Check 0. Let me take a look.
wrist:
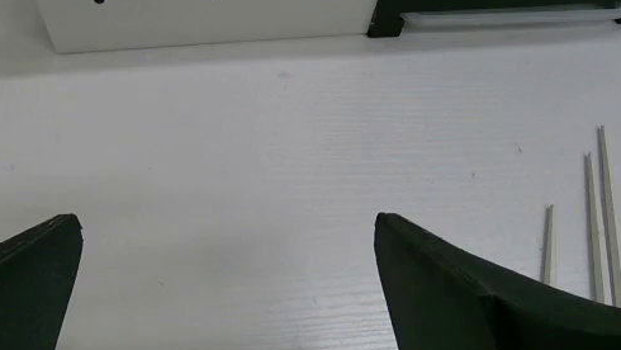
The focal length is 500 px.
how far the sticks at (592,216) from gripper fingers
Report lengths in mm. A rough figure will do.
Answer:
roughly 197mm
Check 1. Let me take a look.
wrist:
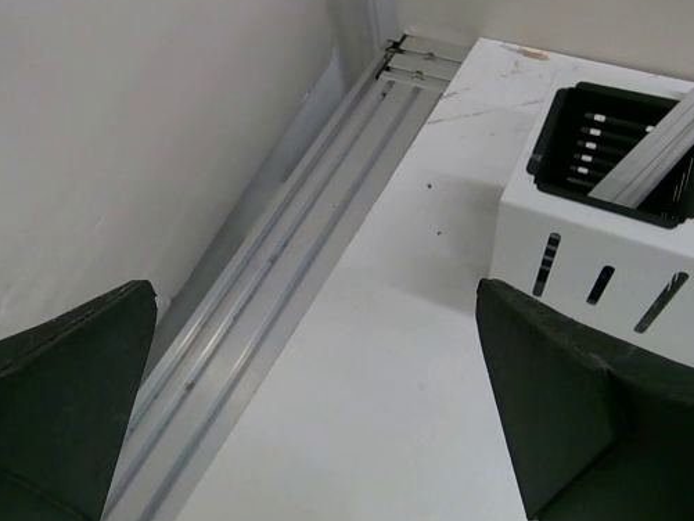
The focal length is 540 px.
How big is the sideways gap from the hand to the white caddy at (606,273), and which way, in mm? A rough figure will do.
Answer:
About 155mm right, I think.
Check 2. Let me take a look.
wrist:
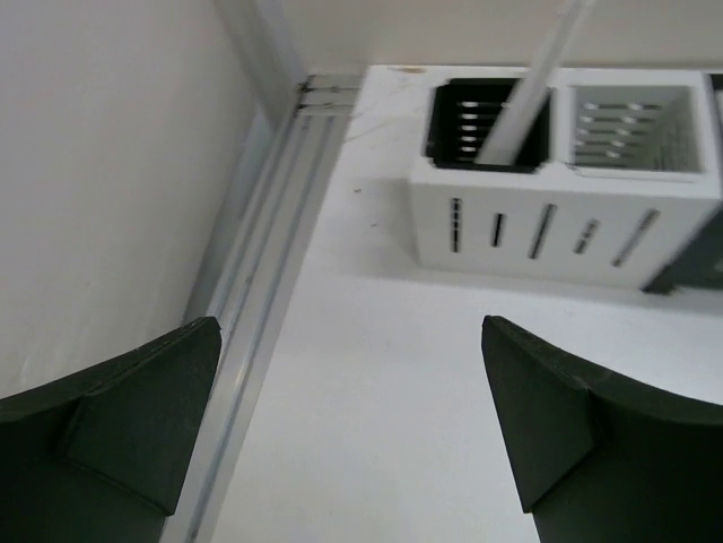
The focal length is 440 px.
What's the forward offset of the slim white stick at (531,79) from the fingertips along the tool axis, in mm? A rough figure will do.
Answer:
220mm forward.
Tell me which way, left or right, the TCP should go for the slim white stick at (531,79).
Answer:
The slim white stick at (531,79)? right.
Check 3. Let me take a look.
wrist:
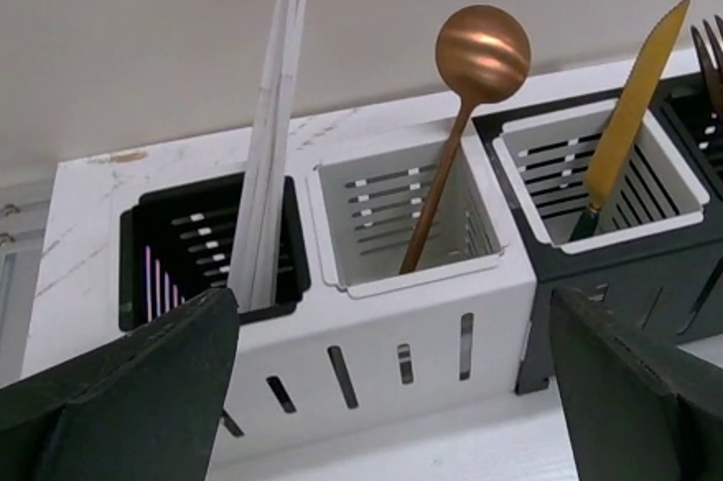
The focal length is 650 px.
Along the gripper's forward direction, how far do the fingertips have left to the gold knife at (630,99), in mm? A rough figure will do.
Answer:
Approx. 176mm.
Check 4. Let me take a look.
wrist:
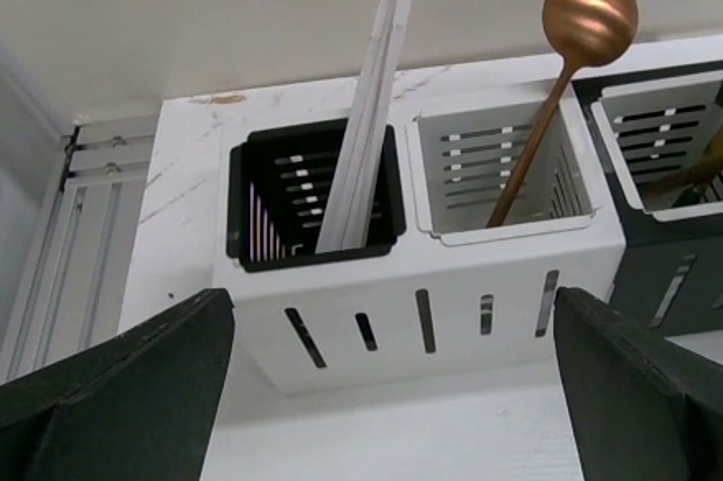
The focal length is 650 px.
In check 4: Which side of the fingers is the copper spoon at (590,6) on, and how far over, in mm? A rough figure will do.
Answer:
Estimate: 93mm right.
